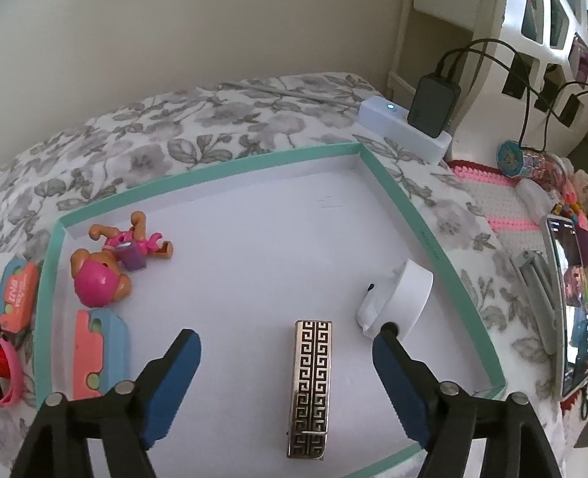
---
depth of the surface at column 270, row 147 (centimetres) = 27.5
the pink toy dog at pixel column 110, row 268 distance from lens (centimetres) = 15.2
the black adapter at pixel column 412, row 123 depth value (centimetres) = 27.4
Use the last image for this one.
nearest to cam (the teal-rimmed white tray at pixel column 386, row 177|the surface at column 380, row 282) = surface at column 380, row 282
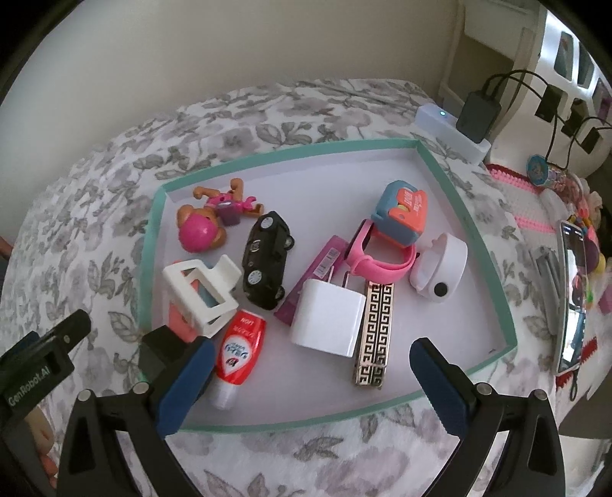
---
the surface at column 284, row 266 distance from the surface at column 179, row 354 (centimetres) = 10.5
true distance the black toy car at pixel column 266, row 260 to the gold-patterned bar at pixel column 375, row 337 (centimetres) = 9.4
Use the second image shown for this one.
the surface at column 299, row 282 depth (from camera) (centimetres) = 17.7
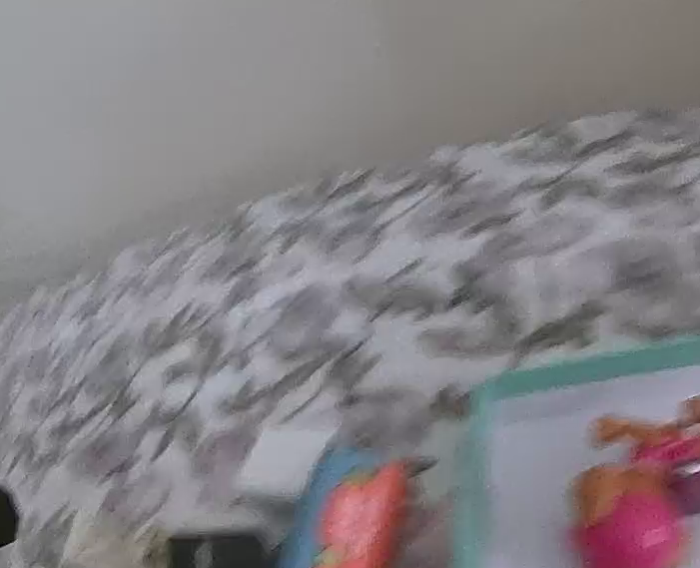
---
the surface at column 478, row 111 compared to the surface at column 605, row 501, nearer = surface at column 605, row 501
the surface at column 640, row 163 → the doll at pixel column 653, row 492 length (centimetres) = 27.7
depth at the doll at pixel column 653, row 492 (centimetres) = 17.4
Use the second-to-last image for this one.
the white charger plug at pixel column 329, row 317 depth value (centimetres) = 14.3
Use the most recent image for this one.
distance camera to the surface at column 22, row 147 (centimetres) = 70.3
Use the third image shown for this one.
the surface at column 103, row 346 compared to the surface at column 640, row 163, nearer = surface at column 640, row 163
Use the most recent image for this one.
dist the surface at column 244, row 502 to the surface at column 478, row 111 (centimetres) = 38.4
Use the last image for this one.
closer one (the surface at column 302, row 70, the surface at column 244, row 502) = surface at column 244, row 502
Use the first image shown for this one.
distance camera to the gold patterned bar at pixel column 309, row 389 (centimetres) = 12.9
